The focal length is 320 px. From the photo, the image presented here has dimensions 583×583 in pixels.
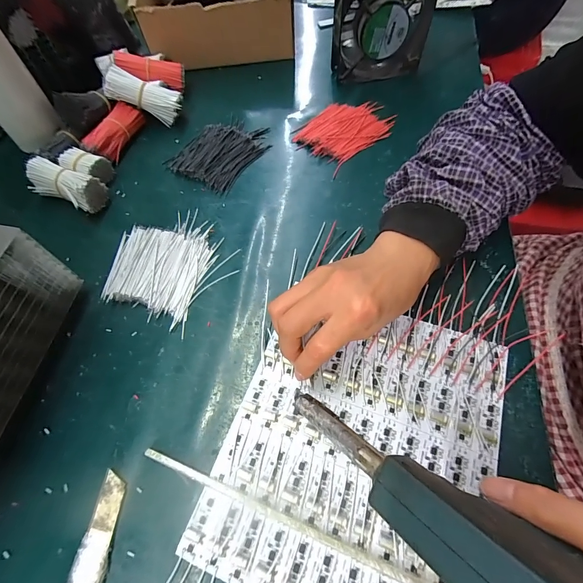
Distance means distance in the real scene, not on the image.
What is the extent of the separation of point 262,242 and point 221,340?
4.56 inches

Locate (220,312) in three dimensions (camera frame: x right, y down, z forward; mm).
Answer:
(-69, 20, 312)

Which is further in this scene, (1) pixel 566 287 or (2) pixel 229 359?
(1) pixel 566 287

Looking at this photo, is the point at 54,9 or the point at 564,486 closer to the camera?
the point at 564,486

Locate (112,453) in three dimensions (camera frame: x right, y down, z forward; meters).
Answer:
(-0.141, 0.129, 0.255)

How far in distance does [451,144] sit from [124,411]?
367 millimetres

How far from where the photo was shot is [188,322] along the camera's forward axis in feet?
1.009

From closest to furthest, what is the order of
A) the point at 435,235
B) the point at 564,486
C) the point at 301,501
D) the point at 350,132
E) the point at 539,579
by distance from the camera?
the point at 539,579, the point at 301,501, the point at 435,235, the point at 564,486, the point at 350,132

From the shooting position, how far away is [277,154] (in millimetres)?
414

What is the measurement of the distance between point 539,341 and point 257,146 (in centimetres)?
38.9

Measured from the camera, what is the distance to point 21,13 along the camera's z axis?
395 millimetres

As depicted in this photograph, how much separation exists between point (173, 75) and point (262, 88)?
13.4 cm

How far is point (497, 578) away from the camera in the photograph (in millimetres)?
114

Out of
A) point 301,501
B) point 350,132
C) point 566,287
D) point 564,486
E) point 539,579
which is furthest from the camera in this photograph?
point 350,132

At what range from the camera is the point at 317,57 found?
508mm

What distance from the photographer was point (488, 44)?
0.860 metres

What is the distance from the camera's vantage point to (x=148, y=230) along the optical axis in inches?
13.77

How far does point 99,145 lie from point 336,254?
321 mm

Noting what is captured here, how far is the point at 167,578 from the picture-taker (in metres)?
0.216

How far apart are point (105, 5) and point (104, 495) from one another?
1.991 ft

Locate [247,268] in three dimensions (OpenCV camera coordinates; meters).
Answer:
(-0.046, -0.024, 0.332)

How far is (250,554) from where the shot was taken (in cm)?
21.9

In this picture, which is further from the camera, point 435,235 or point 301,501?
point 435,235
